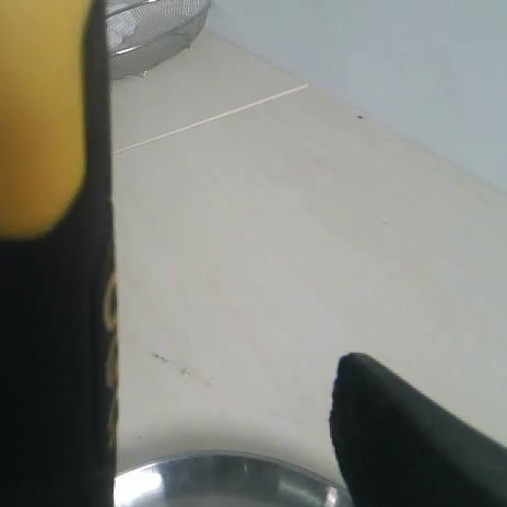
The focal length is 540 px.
In this image, the silver plate at column 213, row 486 sits on the gripper's right.
In the pointing direction, the distance still to close between the jaws and the silver plate at column 213, row 486 is 16.6 cm.
